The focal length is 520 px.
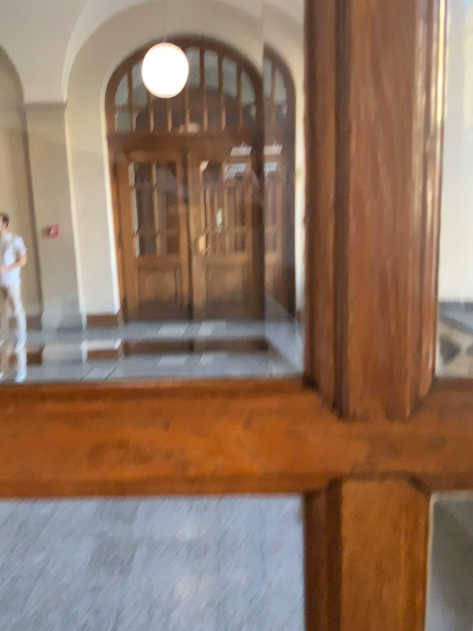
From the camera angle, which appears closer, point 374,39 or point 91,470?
point 374,39

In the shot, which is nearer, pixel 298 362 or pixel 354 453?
pixel 354 453

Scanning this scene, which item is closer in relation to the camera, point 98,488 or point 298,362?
point 98,488

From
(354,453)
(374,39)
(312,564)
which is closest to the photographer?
(374,39)

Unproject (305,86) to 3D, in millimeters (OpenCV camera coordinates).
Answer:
(33, -104, 243)

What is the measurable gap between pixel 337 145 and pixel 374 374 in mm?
113

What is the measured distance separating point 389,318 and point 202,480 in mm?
124

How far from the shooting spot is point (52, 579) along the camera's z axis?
2.32 m

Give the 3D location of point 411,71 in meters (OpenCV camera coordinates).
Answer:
(0.08, -0.11, 0.23)

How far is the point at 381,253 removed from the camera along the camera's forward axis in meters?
0.25

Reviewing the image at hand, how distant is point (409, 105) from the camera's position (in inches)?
9.4

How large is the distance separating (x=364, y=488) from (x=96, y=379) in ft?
0.51

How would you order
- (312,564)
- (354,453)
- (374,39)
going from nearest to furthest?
(374,39) → (354,453) → (312,564)

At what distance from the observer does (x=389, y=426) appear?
27cm

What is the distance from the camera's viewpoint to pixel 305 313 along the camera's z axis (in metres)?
0.27

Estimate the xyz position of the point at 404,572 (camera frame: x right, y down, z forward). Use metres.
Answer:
(0.08, 0.13, 0.25)

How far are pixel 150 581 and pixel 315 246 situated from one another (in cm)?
237

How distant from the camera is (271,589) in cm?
217

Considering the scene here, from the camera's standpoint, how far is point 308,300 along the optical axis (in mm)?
265

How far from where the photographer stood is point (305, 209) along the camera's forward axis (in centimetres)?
26

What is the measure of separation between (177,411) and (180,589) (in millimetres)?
2247

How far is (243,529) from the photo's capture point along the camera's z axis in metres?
2.43

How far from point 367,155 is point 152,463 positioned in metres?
0.18
